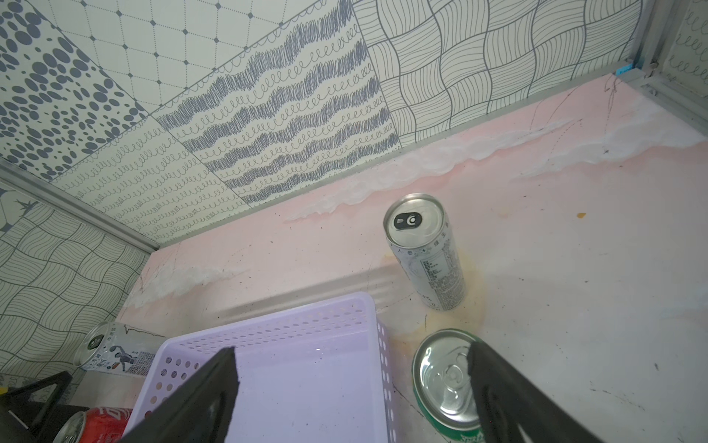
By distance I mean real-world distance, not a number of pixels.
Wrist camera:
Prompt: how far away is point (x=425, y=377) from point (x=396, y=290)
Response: 167 millimeters

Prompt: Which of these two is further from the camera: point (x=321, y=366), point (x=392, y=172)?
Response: point (x=392, y=172)

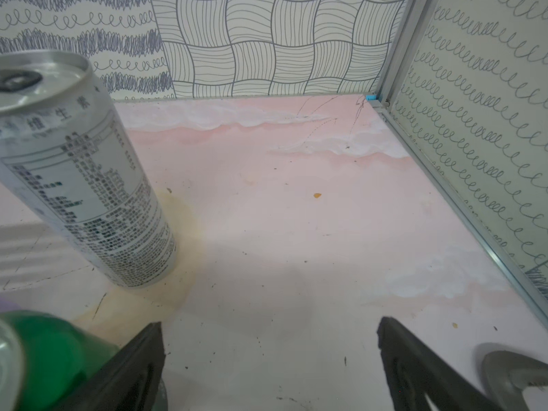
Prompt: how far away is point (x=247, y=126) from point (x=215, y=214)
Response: 155 millimeters

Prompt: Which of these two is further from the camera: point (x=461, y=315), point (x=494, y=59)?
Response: point (x=494, y=59)

